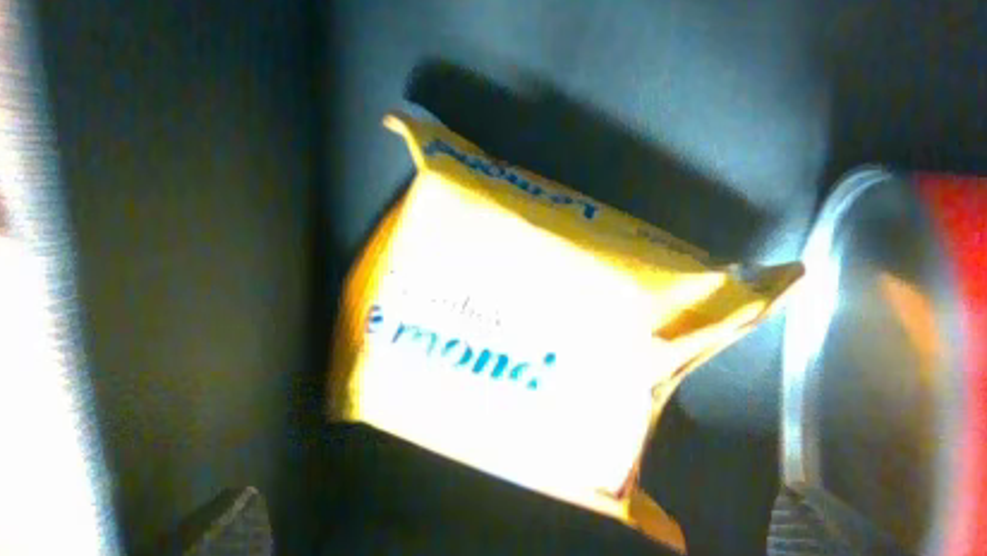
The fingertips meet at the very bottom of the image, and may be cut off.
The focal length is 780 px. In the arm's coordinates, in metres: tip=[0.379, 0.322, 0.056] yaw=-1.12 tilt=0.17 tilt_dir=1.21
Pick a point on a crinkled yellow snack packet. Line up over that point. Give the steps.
Crinkled yellow snack packet: pixel (535, 312)
Spot straight below the gripper: (534, 417)
Error right in the picture ≈ 0.000 m
Error up in the picture ≈ 0.018 m
Picture right, in the arm's axes = (cos(yaw), sin(yaw)) = (cos(-1.12), sin(-1.12)) = (0.436, -0.900)
Picture up, in the arm's axes = (-sin(yaw), cos(yaw)) = (0.900, 0.436)
Move = error right × picture right + error up × picture up = 0.000 × (0.436, -0.900) + 0.018 × (0.900, 0.436) = (0.016, 0.008) m
Target = tip + move = (0.379, 0.322) + (0.016, 0.008) = (0.395, 0.330) m
Distance to move = √(0.016² + 0.008²) = 0.018 m
Lined up before moving (within 0.02 m)? 0.018 < 0.02, so yes
